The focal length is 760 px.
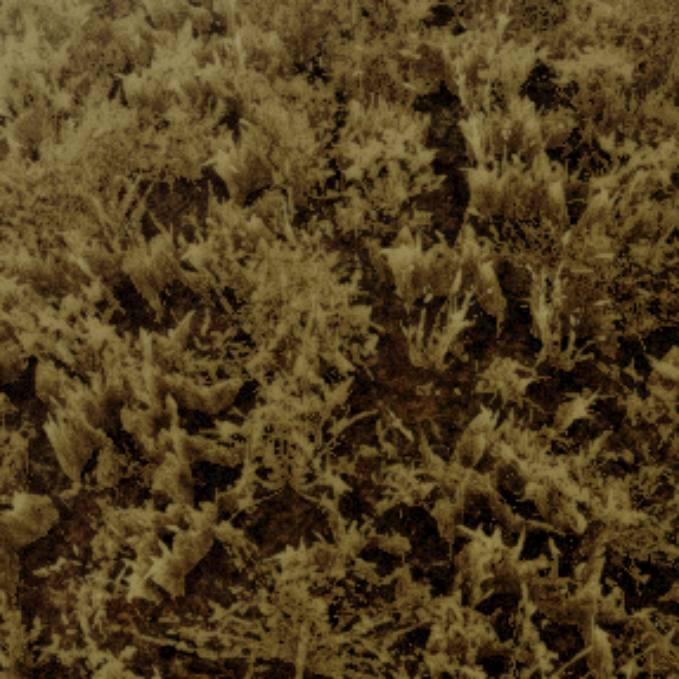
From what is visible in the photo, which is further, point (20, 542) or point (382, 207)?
point (382, 207)

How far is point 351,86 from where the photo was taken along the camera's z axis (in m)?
3.63

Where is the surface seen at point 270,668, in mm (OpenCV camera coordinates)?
(-252, 1010, 2655)

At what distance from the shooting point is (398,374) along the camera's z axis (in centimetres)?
320

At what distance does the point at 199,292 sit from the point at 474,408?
4.06 feet

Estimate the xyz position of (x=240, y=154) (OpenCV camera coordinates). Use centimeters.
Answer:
(-48, -89, 354)

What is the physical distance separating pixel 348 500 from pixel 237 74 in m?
2.24

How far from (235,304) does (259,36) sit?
155 cm

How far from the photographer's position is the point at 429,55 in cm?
401

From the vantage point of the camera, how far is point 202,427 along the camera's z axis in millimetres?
3084

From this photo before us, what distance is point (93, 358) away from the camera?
309 cm

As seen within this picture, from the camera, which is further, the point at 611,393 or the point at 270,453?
the point at 611,393

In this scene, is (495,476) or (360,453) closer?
(495,476)

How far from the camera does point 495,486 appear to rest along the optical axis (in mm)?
2811

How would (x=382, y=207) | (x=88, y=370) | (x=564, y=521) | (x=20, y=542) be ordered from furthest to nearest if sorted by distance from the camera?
(x=382, y=207), (x=88, y=370), (x=20, y=542), (x=564, y=521)

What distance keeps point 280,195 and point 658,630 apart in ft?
6.60

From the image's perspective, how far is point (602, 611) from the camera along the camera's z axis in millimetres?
2553

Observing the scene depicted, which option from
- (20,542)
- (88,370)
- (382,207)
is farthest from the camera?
(382,207)

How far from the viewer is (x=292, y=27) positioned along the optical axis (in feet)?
13.0

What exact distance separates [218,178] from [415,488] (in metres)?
1.85

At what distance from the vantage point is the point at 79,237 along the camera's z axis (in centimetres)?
319

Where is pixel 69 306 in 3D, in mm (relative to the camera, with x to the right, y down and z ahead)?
(-1071, -128, 2885)

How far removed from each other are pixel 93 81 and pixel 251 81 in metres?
1.05
